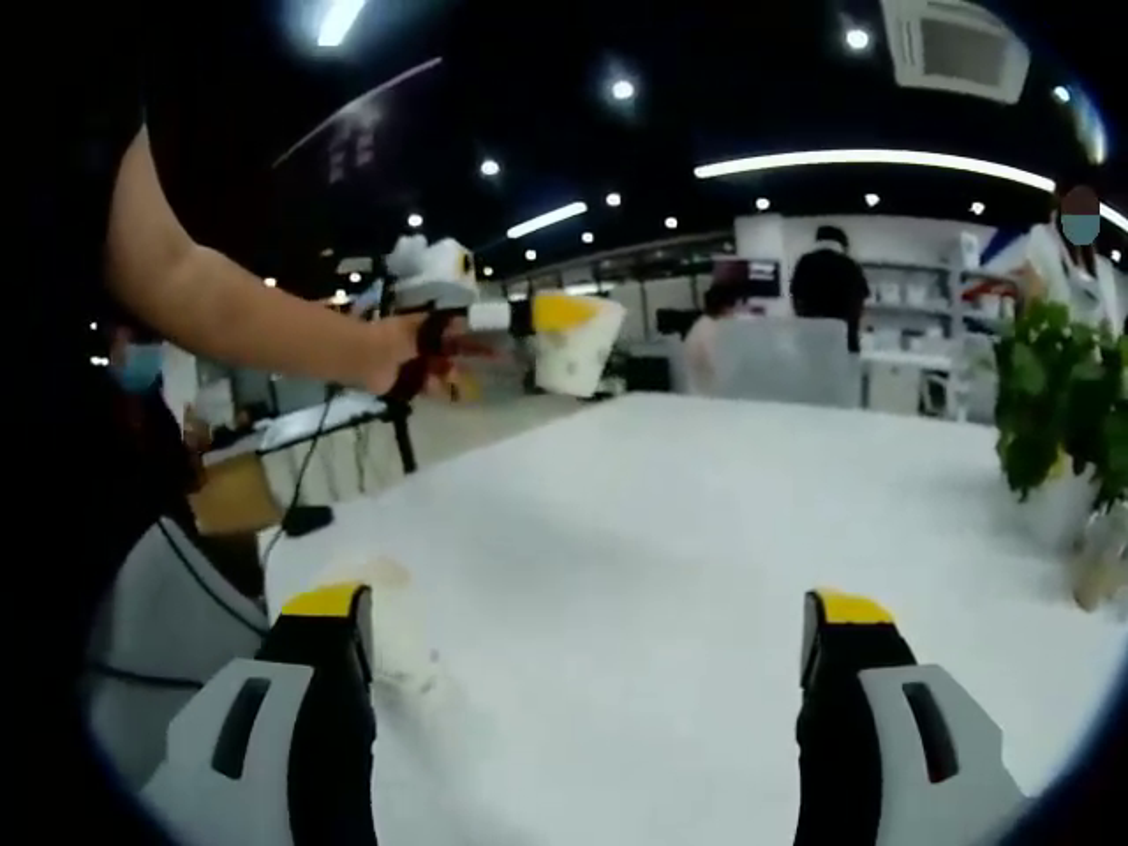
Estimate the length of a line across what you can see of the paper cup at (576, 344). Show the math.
Physical size ≈ 5.5 cm
Opposite edges: (548, 333), (609, 357)
Size in pixels = √((609 - 548)² + (357 - 333)²) = 66 px
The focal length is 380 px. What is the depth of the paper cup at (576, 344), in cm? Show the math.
Distance from the camera = focal length · physical size / size in pixels = 380 · 5.5 / 66 = 31.7 cm
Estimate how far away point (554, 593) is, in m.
0.345
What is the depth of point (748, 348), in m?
1.076
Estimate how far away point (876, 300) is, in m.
3.360
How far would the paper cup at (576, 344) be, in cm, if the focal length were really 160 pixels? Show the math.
Distance from the camera = focal length · physical size / size in pixels = 160 · 5.5 / 66 = 13.3 cm
